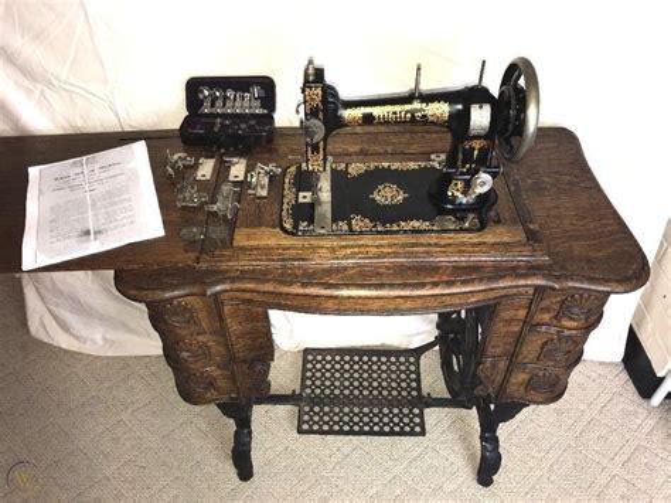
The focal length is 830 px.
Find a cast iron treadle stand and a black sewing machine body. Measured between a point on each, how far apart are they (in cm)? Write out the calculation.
Cast iron treadle stand: at (384, 393), depth ~ 173.4 cm
Black sewing machine body: at (409, 183), depth ~ 135.0 cm
Gap in the image plane ~ 40.7 cm
Depth gap = 173.4 - 135.0 = 38.4 cm
Straight-line distance = sqrt(gap in the image plane**2 + depth gap**2) = sqrt(40.7**2 + 38.4**2) = 56.0 cm
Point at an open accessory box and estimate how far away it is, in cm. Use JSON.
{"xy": [230, 112], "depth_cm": 144.5}
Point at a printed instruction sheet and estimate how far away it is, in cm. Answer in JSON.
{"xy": [89, 206], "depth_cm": 131.6}
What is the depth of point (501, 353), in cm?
136.8
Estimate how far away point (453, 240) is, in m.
1.256
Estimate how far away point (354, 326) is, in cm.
187.6
